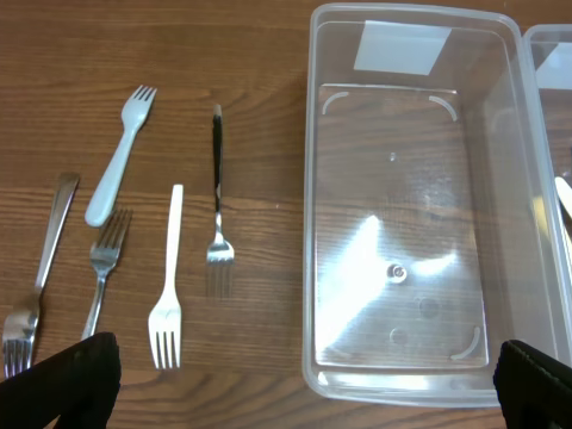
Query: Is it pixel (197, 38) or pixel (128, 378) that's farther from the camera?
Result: pixel (197, 38)
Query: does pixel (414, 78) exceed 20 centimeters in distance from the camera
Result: Yes.
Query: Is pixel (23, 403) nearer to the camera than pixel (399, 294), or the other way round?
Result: pixel (23, 403)
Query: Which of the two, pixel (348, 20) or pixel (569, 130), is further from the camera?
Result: pixel (569, 130)
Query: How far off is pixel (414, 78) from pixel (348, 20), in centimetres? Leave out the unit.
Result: 10.6
